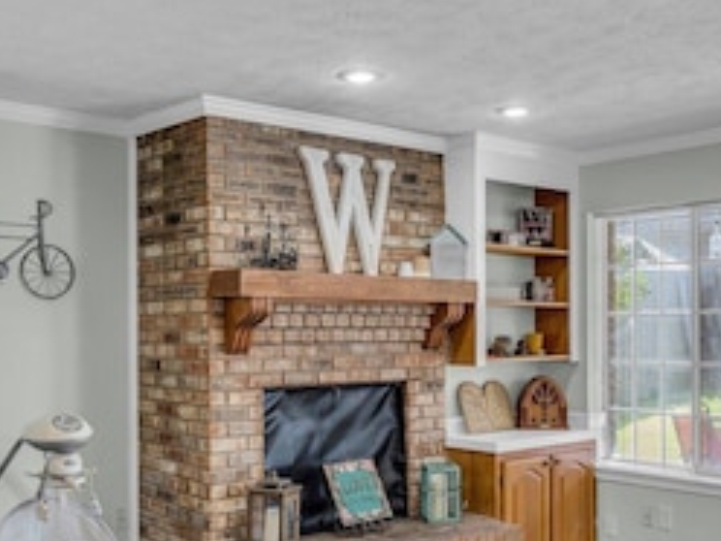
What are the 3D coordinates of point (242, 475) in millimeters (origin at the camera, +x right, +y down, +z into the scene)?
(-547, 954, 4191)

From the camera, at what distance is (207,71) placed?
12.3ft

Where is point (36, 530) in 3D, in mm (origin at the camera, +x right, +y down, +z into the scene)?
(-1292, 1040, 3578)

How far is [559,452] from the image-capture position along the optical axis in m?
5.18

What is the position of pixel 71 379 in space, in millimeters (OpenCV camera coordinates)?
(-1430, 545, 4490)

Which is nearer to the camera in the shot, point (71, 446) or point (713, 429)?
point (71, 446)

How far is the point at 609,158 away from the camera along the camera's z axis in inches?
216

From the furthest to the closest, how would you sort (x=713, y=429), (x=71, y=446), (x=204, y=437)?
(x=713, y=429)
(x=204, y=437)
(x=71, y=446)

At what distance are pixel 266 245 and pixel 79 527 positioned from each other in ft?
4.99

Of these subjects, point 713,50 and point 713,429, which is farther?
point 713,429

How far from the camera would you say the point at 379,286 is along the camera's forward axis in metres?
4.46

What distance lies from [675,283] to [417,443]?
1.74 meters

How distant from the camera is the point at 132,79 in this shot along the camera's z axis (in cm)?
388

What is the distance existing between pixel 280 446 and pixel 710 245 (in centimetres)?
259

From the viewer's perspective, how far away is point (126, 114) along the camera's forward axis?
4.53 meters

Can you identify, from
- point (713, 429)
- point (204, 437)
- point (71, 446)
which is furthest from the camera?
point (713, 429)

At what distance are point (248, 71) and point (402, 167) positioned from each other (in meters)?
1.41

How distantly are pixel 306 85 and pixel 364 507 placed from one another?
6.74ft

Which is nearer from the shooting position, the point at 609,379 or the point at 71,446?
the point at 71,446

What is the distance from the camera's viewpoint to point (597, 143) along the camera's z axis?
211 inches

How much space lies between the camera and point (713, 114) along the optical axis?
467cm

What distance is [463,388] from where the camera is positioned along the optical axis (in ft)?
17.4

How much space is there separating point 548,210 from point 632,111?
1.16 m
